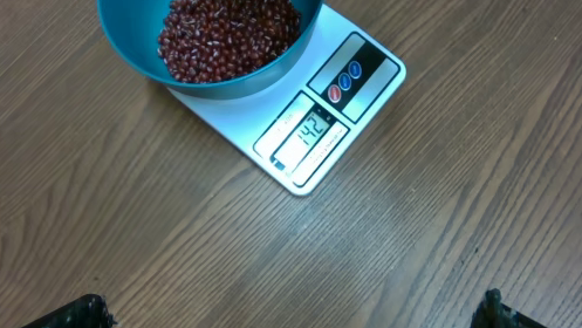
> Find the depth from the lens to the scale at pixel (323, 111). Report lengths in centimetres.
The scale at pixel (323, 111) sits about 33 centimetres away.
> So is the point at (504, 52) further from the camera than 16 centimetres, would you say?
yes
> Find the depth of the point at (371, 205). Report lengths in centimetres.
About 33 centimetres from the camera.
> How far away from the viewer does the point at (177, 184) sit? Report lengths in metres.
Approximately 0.35 metres.
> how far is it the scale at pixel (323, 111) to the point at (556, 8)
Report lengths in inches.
Roughly 10 inches.
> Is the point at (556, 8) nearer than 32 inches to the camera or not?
yes
